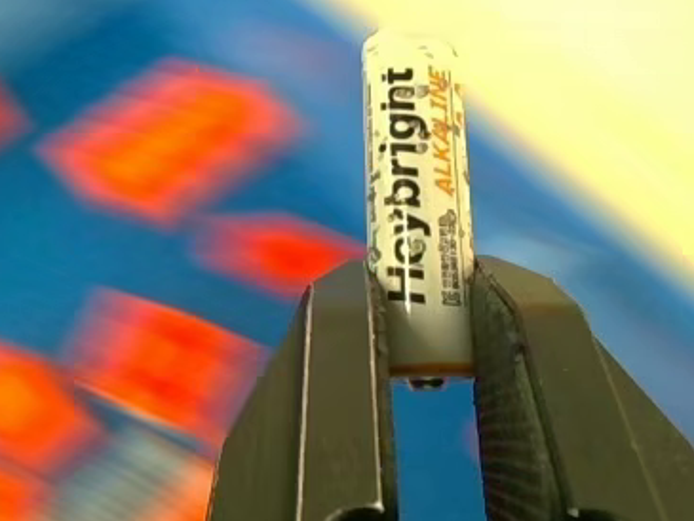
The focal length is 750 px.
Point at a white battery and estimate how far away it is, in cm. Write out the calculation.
Position in the image: (421, 229)
Opposite edges: (368, 209), (469, 206)
Size in pixels = sqrt((469 - 368)^2 + (209 - 206)^2) = 101 px
Actual size: about 1.3 cm
Depth = focal length * actual size / size in pixels = 750 * 1.3 / 101 = 9.7 cm
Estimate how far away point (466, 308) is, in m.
0.09
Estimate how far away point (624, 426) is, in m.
0.06
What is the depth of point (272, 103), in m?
0.23
